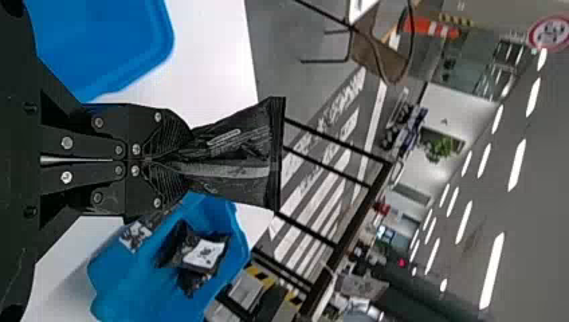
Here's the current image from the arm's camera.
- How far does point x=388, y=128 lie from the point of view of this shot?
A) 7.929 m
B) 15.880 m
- A
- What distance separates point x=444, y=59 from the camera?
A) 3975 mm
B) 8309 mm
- B
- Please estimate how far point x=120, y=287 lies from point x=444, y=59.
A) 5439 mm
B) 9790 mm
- B
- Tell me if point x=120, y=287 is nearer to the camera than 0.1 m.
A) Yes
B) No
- B
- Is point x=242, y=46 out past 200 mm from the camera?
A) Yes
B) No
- A
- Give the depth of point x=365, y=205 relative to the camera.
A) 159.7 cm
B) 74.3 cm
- A
